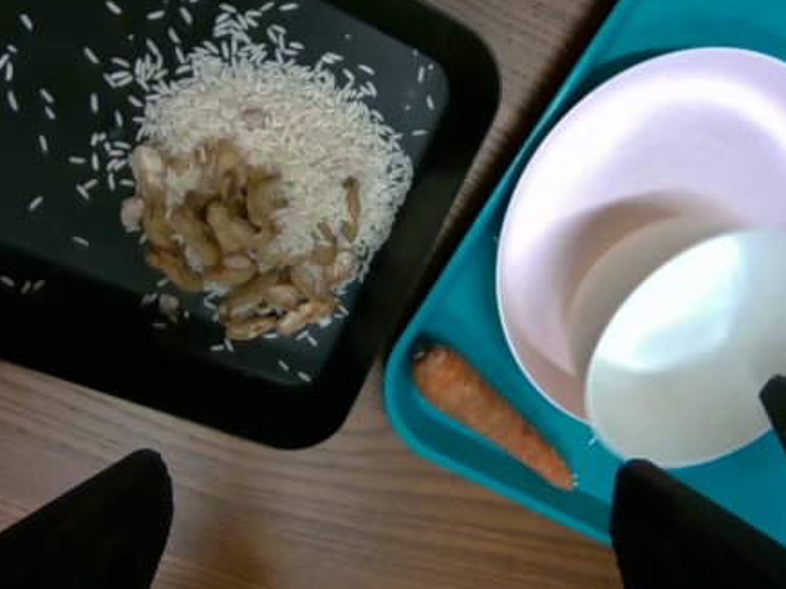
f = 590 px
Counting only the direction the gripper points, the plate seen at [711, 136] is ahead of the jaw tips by 20.2 cm.
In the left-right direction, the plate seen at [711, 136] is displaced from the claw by 14.8 cm right.
